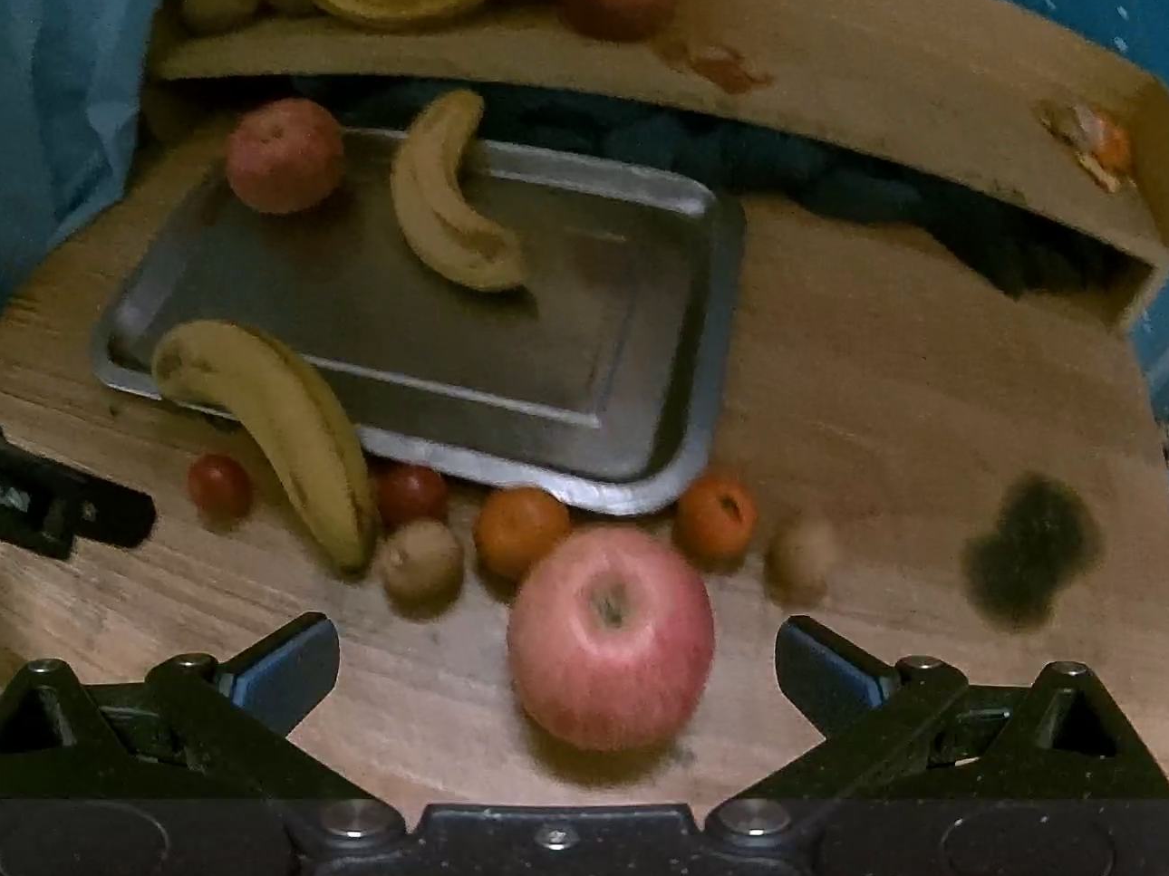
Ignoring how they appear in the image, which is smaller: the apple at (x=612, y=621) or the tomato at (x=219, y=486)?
The tomato.
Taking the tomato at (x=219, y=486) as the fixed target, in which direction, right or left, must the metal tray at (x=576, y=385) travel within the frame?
Left.
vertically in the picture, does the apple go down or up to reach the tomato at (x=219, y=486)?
Up.
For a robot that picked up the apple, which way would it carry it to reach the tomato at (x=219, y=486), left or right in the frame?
Left.
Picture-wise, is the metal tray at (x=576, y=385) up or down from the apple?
Up.
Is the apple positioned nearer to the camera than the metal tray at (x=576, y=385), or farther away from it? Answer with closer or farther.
Closer.
